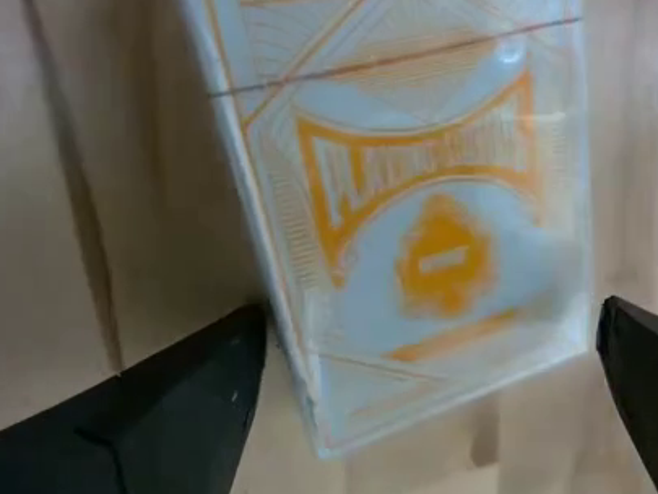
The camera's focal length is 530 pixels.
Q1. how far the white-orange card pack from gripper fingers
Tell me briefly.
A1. My estimate: 3.1 cm.

